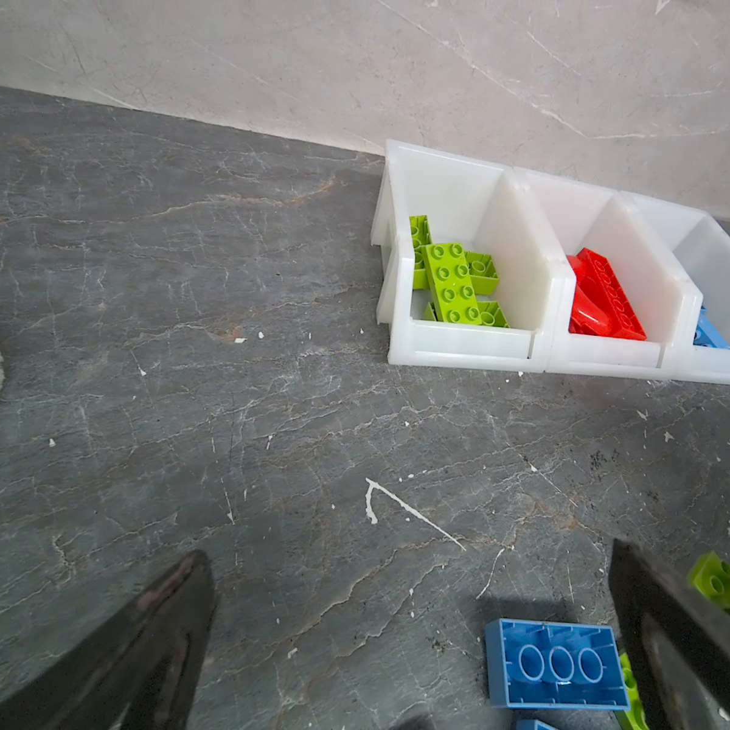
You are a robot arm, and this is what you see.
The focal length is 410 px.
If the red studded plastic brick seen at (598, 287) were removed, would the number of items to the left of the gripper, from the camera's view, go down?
no
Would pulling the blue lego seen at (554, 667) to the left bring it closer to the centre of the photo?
yes
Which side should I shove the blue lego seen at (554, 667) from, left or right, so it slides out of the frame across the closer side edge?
left
